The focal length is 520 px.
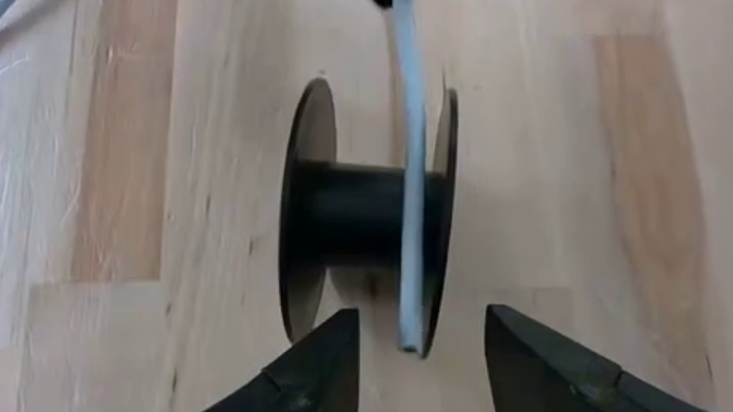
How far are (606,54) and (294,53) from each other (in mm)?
110

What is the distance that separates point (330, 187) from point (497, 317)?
0.055 m

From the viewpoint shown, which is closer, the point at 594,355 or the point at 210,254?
the point at 594,355

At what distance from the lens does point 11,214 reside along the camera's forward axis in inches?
6.82

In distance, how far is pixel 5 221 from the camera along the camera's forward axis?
172mm

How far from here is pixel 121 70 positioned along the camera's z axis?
18.8cm

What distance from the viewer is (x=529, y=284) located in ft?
0.524

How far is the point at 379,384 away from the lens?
15.2cm

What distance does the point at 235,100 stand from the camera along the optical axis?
18.3 centimetres

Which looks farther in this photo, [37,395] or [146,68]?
[146,68]

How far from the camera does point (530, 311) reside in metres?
0.157

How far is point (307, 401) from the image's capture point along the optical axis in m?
0.064

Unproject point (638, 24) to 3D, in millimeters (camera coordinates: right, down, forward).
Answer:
(97, -64, 186)

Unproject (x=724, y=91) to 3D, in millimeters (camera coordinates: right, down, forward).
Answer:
(123, -39, 177)

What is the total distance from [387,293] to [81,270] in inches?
3.94

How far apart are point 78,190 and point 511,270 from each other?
14.7cm

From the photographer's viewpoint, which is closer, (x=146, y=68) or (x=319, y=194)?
(x=319, y=194)
